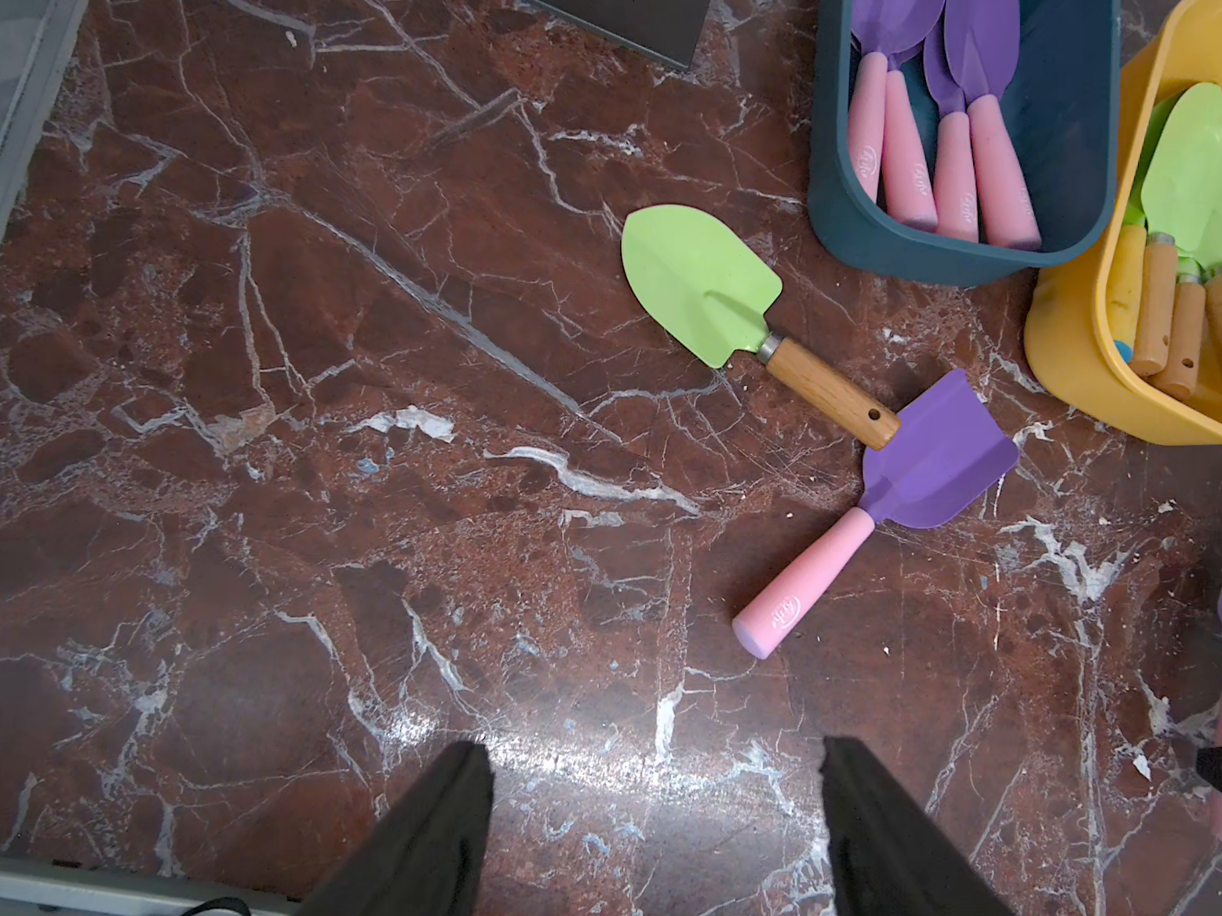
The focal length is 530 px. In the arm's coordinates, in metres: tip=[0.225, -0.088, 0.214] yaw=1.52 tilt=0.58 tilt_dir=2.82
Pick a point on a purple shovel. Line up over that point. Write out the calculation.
Purple shovel: pixel (951, 453)
Where the gripper would land: (590, 598)
Error right in the picture ≈ 0.220 m
Error up in the picture ≈ 0.078 m
Picture right, in the arm's axes = (cos(yaw), sin(yaw)) = (cos(1.52), sin(1.52)) = (0.051, 0.999)
Picture up, in the arm's axes = (-sin(yaw), cos(yaw)) = (-0.999, 0.051)
Move = error right × picture right + error up × picture up = 0.220 × (0.051, 0.999) + 0.078 × (-0.999, 0.051) = (-0.067, 0.224) m
New position = tip + move = (0.225, -0.088) + (-0.067, 0.224) = (0.158, 0.136) m
Distance to move = √((-0.067)² + 0.224²) = 0.234 m
Lined up to begin with (within 0.02 m)? 0.234 ≥ 0.02, so no
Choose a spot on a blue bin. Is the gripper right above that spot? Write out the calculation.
Blue bin: pixel (1061, 93)
Where the gripper would land: (590, 598)
Error right in the picture ≈ 0.282 m
Error up in the picture ≈ 0.283 m
Picture right, in the arm's axes = (cos(yaw), sin(yaw)) = (cos(1.52), sin(1.52)) = (0.051, 0.999)
Picture up, in the arm's axes = (-sin(yaw), cos(yaw)) = (-0.999, 0.051)
Move = error right × picture right + error up × picture up = 0.282 × (0.051, 0.999) + 0.283 × (-0.999, 0.051) = (-0.268, 0.296) m
New position = tip + move = (0.225, -0.088) + (-0.268, 0.296) = (-0.043, 0.208) m
Distance to move = √((-0.268)² + 0.296²) = 0.399 m
Lined up (within 0.02 m)? 0.399 ≥ 0.02, so no
